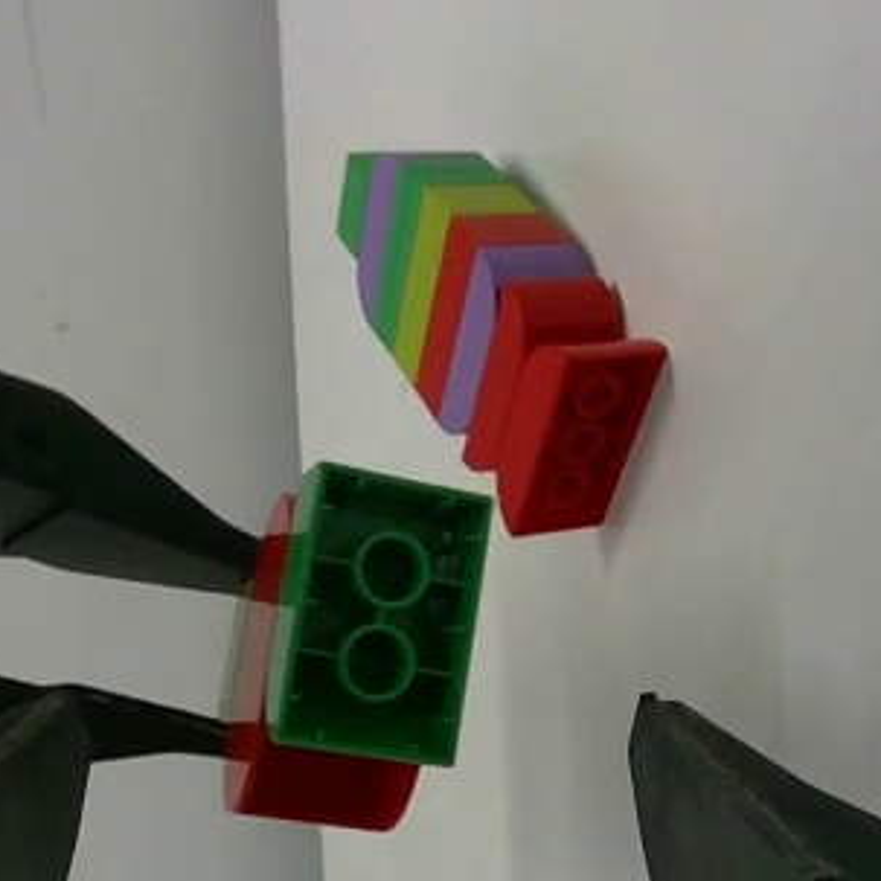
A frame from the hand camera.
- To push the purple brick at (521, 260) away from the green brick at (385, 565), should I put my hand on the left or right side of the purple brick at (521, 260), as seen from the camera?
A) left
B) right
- A) left
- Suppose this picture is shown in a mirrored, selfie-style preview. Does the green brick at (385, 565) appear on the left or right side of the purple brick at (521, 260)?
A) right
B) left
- A) right
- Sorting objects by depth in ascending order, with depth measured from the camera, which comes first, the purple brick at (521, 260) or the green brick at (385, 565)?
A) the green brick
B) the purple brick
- A) the green brick
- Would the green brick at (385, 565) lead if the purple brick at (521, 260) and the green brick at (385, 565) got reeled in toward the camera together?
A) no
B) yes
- B) yes
